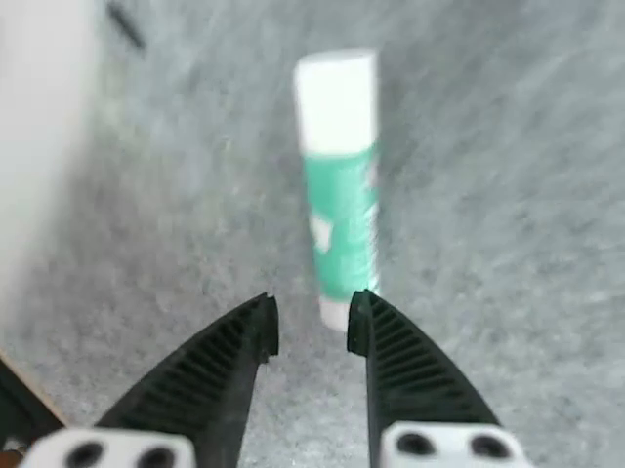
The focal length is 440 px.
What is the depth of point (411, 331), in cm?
11.1
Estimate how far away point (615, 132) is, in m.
0.116
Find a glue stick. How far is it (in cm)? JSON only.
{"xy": [338, 185], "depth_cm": 12.0}
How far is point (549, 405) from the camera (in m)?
0.176
